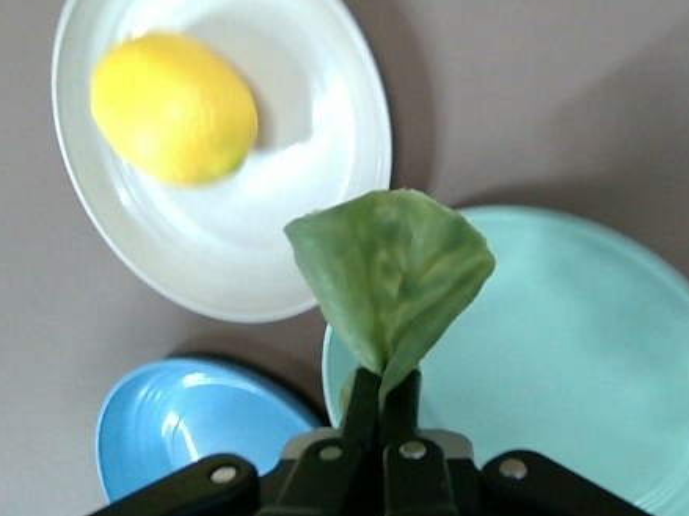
The mint plate near (612, 364) — depth? Tell me briefly.
Answer: Roughly 27.5 centimeters from the viewpoint.
Set the gripper width for the lemon near (173, 109): how wide is it? Tell me briefly.
Answer: I'd put it at 7.6 centimeters.
In this picture, how far from the camera is the lettuce near (388, 268)? Tell me briefly.
Answer: Roughly 14.7 centimeters.
Please determine how far apart the mint plate near (612, 364) and the lemon near (173, 109) are. Tell me briefly.
Answer: That's roughly 22.5 centimeters.
